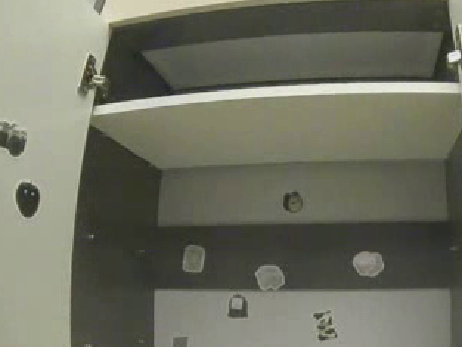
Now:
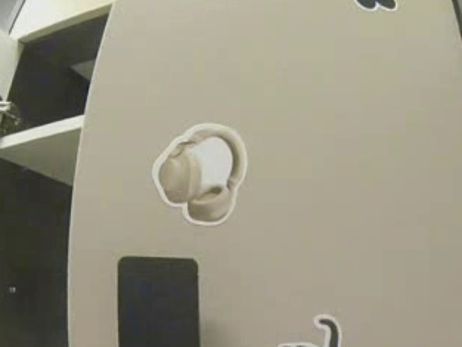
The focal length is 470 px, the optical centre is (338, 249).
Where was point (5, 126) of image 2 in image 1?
[98, 97]
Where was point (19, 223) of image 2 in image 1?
[100, 182]
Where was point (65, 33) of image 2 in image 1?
[152, 24]
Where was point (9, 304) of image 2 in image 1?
[89, 250]
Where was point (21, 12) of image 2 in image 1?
out of view
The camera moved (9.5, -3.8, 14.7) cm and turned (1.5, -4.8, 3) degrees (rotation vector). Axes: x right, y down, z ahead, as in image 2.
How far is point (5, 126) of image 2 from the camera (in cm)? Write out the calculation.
In image 1: (98, 97)
Lens distortion: too large to triangulate
Estimated depth: about 42.5 cm
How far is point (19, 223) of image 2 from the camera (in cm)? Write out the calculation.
In image 1: (100, 182)
Lens distortion: too large to triangulate
Estimated depth: about 46.5 cm
